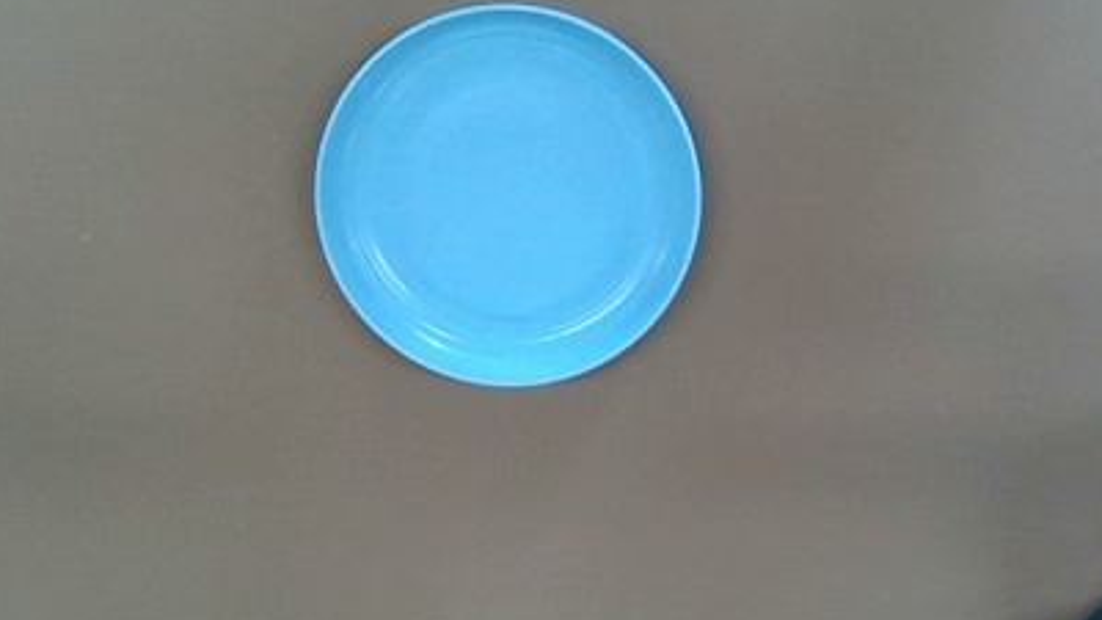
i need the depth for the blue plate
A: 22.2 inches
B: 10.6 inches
A: 22.2 inches
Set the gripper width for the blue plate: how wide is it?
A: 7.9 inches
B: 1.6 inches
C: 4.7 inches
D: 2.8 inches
A: 7.9 inches
